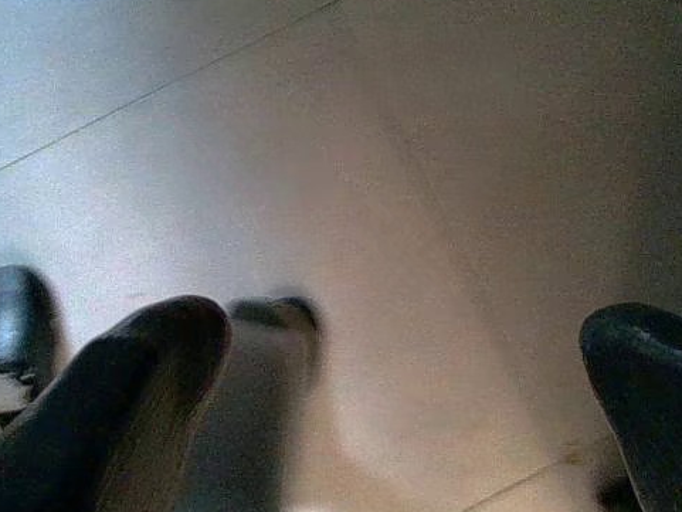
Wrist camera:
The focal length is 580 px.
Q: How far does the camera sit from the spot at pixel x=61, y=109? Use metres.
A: 0.613 m.
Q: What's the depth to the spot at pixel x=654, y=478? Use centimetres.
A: 7.9 cm.
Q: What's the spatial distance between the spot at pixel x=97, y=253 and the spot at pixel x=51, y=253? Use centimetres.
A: 4.8 cm.
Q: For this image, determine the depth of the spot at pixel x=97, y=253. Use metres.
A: 0.612 m.
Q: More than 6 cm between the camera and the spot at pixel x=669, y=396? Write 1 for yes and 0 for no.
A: 1
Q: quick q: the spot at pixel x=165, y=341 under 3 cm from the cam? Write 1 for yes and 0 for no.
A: 0
